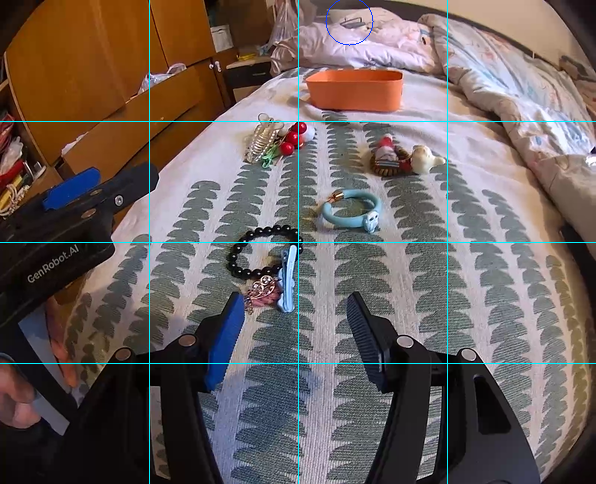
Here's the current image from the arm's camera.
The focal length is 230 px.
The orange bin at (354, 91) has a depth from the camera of 35.5 centimetres.
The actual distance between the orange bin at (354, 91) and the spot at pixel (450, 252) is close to 34.5 centimetres.
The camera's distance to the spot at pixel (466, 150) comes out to 27.1 centimetres.
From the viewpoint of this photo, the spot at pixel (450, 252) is 16.5 centimetres away.
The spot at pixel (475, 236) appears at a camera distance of 16.8 centimetres.
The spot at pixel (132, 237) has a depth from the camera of 25.1 centimetres.
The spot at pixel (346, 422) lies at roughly 11.4 centimetres from the camera.
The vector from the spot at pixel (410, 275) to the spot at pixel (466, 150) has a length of 27.0 centimetres.
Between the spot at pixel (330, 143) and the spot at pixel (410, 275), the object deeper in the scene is the spot at pixel (330, 143).
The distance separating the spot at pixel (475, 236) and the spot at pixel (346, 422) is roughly 19.1 centimetres.
